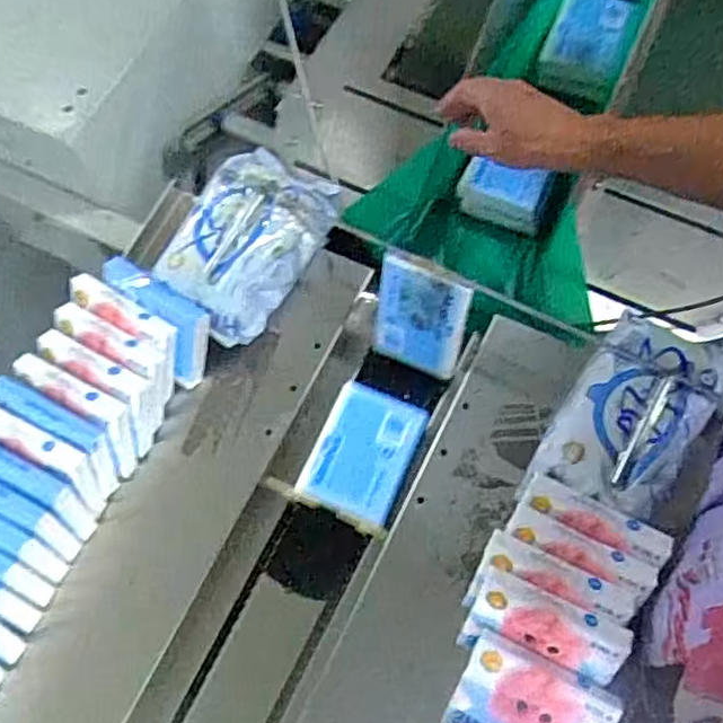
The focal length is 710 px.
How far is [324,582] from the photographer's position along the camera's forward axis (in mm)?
690

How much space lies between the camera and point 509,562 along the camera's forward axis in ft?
1.781

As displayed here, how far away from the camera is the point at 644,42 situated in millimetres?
658

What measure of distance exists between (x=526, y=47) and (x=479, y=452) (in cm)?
43.0

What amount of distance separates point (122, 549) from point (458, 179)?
1.654 feet

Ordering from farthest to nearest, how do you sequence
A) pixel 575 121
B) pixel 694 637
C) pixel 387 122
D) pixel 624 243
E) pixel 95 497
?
pixel 387 122 > pixel 624 243 > pixel 95 497 > pixel 575 121 > pixel 694 637

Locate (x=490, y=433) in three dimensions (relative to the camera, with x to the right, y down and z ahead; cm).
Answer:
(12.0, 6.7, 65.1)

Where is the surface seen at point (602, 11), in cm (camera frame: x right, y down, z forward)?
(26.0, -37.6, 76.6)

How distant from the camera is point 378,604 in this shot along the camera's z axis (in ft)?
2.022

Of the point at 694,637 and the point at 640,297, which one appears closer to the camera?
the point at 694,637

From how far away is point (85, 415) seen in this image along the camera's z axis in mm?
638

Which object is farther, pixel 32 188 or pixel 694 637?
pixel 32 188

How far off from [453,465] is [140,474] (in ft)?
1.003

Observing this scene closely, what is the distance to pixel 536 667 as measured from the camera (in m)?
0.534

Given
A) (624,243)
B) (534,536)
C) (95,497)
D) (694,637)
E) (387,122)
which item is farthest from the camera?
(387,122)

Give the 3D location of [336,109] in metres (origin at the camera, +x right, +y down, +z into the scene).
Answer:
(-0.030, -0.308, 0.880)

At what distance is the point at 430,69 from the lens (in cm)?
89.3

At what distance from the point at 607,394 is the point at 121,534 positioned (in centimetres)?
47.5

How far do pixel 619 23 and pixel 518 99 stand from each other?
0.773ft

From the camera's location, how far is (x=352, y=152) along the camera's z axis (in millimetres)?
931

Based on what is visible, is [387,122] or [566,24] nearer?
[566,24]

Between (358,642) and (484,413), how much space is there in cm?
23.4

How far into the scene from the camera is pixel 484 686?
1.786ft
